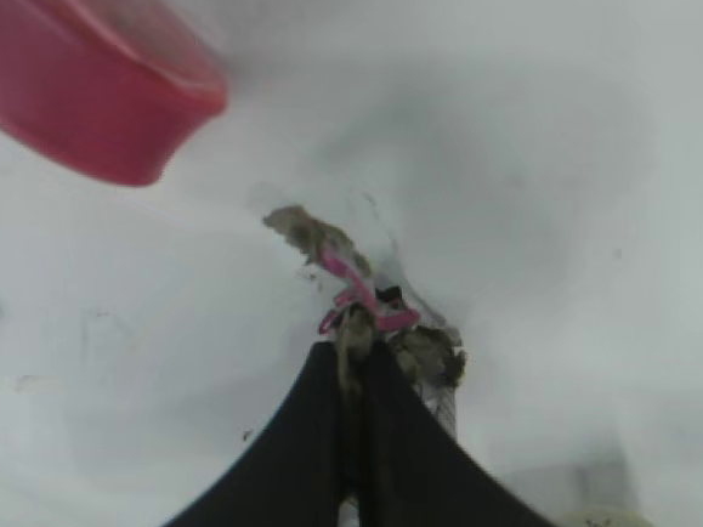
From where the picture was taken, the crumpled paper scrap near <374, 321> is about 121 mm away.
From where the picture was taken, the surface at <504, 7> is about 101 mm away.
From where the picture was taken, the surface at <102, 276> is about 118 mm away.
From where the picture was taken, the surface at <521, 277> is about 126 mm away.
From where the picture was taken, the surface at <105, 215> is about 113 mm away.
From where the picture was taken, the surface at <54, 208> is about 111 mm away.
